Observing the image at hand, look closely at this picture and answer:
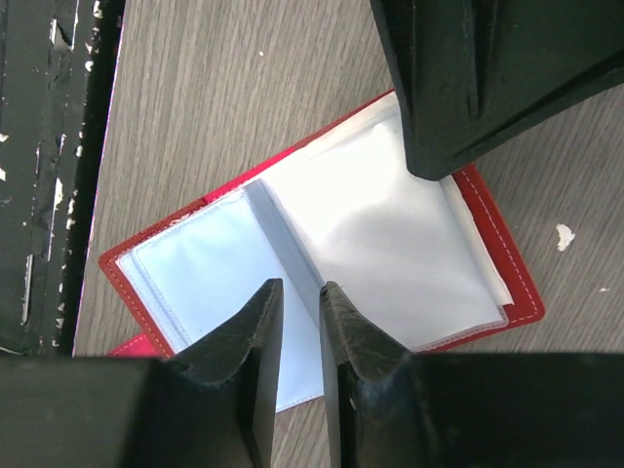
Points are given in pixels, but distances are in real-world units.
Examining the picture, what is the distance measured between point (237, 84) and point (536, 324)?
0.507ft

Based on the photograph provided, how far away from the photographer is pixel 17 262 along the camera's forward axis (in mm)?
199

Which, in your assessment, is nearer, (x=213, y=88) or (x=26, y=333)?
(x=213, y=88)

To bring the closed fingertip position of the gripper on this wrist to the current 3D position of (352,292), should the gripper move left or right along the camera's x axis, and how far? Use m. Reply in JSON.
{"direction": "right", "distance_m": 0.021}

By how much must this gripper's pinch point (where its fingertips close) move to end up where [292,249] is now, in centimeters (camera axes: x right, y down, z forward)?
(-0.3, -1.4, 2.2)

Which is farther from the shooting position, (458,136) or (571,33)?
(458,136)

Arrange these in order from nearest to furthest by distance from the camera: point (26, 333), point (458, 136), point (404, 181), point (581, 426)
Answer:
point (581, 426)
point (458, 136)
point (404, 181)
point (26, 333)

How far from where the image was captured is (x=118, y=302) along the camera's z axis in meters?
0.197

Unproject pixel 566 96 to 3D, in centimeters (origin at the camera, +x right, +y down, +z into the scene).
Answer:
(5.9, -3.2, 9.8)

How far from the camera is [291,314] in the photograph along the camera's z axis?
17.8 centimetres

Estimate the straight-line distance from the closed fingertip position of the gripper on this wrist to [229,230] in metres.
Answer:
0.043

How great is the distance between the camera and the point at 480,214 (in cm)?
15.9

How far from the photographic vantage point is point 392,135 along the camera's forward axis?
0.155m

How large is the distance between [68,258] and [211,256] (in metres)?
0.075

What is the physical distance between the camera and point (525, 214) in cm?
16.3

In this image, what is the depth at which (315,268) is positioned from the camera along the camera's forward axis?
0.562 ft

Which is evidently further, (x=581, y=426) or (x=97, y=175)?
(x=97, y=175)

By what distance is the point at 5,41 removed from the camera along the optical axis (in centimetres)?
17.4

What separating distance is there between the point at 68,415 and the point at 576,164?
0.573 feet

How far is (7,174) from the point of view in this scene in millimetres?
188

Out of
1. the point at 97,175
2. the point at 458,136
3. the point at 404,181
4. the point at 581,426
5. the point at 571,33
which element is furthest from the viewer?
the point at 97,175

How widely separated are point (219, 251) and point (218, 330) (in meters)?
0.082

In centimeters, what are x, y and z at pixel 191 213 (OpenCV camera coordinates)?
(-5.1, -0.9, 17.9)

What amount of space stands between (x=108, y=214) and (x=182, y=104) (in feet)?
0.198

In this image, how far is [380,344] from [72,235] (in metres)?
0.165

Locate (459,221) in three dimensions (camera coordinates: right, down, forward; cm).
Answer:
(5.5, -0.4, 15.7)

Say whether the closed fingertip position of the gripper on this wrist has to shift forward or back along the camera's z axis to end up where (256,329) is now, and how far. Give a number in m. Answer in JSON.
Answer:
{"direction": "back", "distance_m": 0.052}
